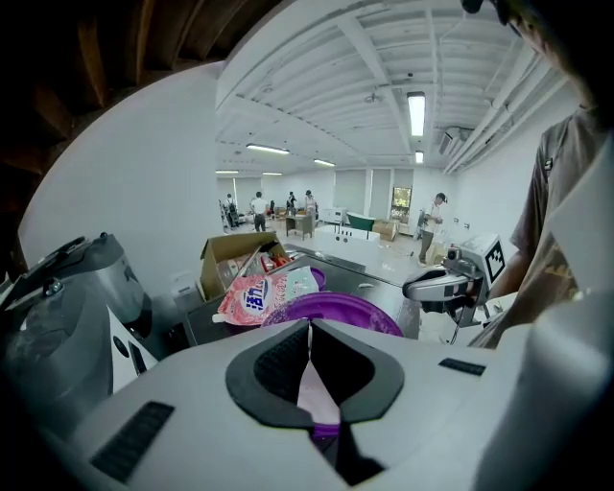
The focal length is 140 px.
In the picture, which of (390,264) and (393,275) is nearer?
(393,275)

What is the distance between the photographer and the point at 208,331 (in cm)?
29.6

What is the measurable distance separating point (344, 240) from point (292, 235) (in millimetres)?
2135

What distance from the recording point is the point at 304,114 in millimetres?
2027

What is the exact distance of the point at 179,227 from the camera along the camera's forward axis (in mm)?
903

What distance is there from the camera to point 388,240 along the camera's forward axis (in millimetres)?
3963

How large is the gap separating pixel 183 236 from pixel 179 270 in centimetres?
27.7

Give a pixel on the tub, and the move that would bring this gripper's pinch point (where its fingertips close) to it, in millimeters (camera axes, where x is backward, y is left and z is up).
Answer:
(355,310), offset (-85, -66, -36)

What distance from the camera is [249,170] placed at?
4779 mm

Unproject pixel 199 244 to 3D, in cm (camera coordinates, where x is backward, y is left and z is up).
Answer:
(-106.3, 89.4, 4.4)

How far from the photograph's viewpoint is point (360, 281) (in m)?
0.507

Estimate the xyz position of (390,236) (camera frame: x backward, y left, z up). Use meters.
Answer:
(-3.871, -2.526, 0.378)

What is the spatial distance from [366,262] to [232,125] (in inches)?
149.71

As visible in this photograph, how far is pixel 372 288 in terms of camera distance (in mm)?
466

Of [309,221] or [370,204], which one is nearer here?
[309,221]

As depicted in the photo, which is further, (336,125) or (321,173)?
(321,173)

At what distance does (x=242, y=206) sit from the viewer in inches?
188.69

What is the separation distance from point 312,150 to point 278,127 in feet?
5.579

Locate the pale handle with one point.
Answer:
[316, 384]
